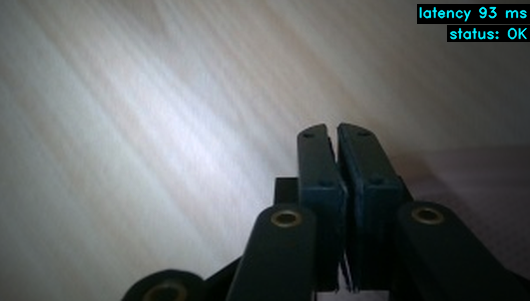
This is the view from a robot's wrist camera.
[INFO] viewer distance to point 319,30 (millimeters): 138
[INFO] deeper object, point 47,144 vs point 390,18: point 47,144
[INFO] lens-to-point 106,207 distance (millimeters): 154
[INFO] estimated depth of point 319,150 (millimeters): 90
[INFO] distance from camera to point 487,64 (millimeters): 123
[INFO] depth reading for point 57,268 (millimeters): 157
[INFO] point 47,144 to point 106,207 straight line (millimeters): 37
